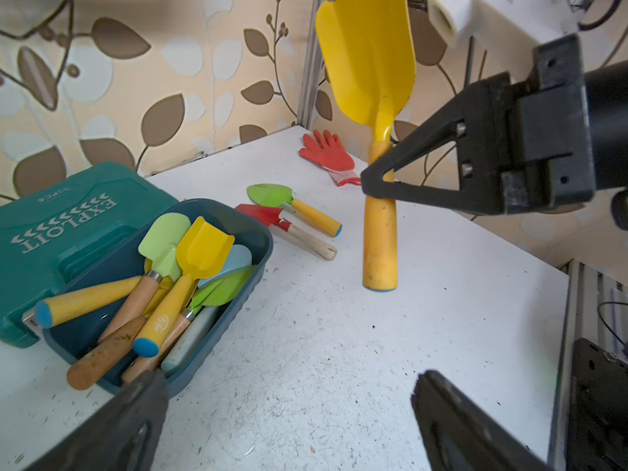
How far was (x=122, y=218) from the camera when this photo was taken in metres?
0.346

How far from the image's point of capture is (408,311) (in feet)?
1.354

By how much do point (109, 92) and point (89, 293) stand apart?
345 mm

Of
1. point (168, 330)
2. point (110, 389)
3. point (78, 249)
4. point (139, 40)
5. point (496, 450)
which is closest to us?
point (496, 450)

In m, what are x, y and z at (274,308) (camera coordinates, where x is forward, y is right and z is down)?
(0.368, -0.057, 0.096)

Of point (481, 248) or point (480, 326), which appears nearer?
point (480, 326)

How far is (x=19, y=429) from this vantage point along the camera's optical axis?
0.732 feet

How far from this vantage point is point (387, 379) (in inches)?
13.16

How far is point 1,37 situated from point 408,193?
20.22 inches

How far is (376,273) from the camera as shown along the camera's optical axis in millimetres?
190

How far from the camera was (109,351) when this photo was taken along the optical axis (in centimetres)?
21.4

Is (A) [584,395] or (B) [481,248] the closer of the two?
(A) [584,395]

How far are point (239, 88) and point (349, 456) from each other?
26.40 inches

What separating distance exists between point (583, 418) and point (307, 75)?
0.829 metres

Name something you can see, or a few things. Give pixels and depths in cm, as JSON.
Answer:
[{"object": "table", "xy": [323, 367], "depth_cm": 32.7}, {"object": "storage box", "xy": [265, 249], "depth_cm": 37.7}]

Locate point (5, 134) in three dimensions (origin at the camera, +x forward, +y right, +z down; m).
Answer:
(0.337, -0.442, -0.136)

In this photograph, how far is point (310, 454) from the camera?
0.265 metres

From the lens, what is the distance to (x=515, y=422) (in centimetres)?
33.4
